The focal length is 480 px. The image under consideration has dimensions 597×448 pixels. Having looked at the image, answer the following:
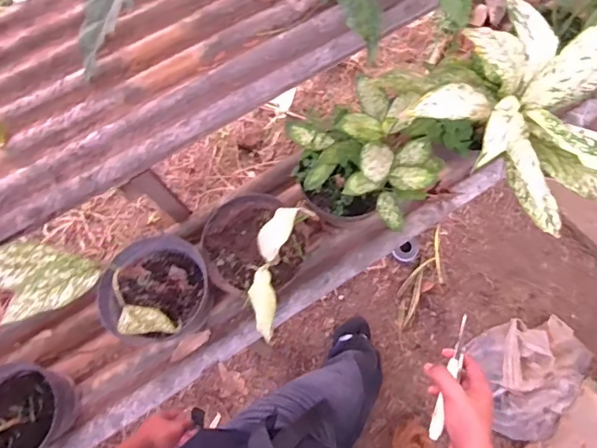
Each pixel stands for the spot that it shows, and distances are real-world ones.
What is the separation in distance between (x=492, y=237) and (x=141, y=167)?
1160mm

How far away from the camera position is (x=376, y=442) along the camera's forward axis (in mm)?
1451

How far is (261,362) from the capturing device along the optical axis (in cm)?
154.4

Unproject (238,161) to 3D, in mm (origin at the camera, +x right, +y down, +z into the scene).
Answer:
(-209, -227, 1732)

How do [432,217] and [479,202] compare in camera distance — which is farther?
[479,202]

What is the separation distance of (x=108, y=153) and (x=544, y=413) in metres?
1.35

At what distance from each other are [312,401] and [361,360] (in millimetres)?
348

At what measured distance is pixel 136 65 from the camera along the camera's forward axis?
3.409ft

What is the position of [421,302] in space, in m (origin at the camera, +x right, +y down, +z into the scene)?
(0.401, 0.254, 1.523)

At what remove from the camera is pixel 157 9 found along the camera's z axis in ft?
3.54

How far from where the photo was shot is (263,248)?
3.177 feet

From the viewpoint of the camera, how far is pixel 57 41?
41.55 inches

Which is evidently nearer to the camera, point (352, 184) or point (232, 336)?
point (352, 184)

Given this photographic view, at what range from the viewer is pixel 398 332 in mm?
1519

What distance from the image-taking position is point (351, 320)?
1.52m

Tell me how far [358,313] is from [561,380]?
0.64 metres

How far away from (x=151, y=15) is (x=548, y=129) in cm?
87.0

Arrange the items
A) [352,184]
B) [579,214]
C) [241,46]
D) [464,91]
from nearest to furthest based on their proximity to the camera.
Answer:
[464,91]
[352,184]
[241,46]
[579,214]

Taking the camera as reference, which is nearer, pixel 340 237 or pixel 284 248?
pixel 284 248

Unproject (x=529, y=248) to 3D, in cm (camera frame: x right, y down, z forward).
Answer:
(80.3, 8.7, 158.3)

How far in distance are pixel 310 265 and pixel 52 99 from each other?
0.65 metres

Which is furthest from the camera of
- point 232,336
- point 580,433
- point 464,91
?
point 580,433

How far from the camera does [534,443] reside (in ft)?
4.28
